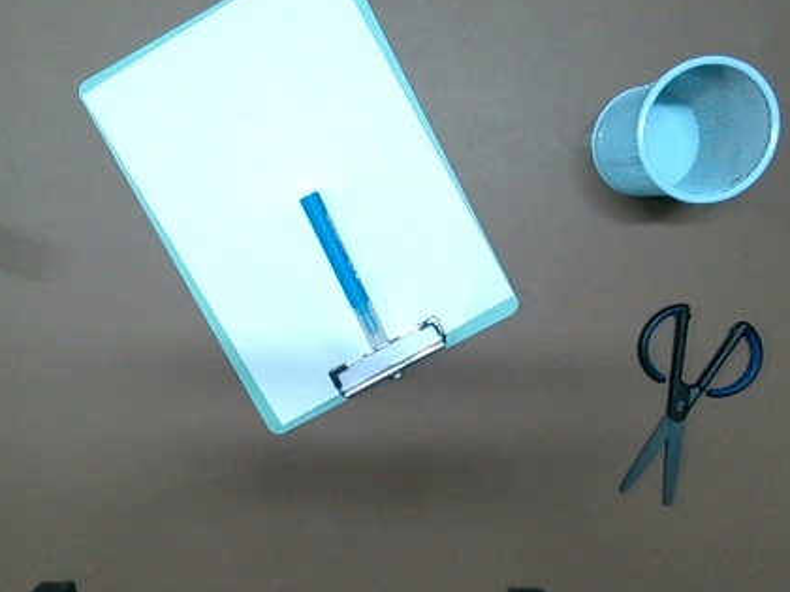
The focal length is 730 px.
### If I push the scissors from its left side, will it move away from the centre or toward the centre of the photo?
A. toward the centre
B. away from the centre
B. away from the centre

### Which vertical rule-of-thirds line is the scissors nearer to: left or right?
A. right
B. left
A. right

